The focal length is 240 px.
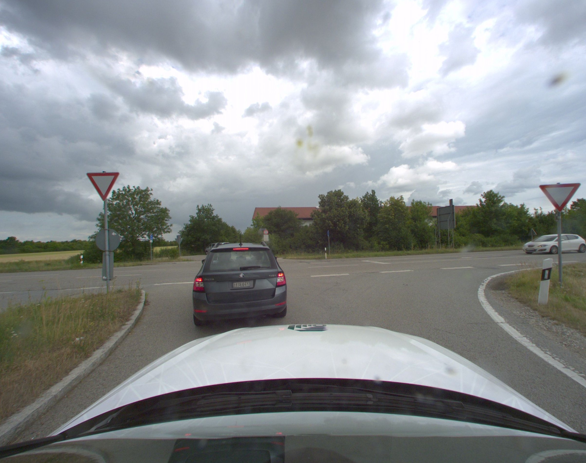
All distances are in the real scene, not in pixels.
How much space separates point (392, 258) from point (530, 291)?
1273cm

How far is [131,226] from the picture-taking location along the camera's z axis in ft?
84.0

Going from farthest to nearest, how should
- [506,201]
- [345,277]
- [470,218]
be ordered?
[470,218] > [506,201] > [345,277]

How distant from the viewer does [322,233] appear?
2992 cm

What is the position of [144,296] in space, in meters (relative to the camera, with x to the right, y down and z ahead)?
(-3.85, 1.68, 6.33)

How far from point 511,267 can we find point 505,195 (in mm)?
32190

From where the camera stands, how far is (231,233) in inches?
2787

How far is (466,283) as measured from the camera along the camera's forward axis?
6.89m

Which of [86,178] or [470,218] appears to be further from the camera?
[470,218]

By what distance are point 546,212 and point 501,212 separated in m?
9.55

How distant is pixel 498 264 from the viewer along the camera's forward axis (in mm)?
10821

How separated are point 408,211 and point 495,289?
31293 mm

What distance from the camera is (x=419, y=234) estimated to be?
30.2 meters

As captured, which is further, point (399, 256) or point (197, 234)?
point (197, 234)

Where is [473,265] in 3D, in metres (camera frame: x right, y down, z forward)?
(8.78, 1.62, 10.94)

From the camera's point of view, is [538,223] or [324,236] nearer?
[324,236]

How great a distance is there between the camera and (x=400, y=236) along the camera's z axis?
96.2 ft

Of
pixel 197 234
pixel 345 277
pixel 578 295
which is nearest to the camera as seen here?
pixel 578 295

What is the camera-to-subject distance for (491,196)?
3287 cm

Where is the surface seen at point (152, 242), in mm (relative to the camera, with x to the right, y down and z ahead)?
(-15019, 1192, 26193)

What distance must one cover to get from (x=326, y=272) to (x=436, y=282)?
4516 millimetres

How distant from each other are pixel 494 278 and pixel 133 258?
105 feet

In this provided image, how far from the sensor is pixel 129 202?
26611 mm
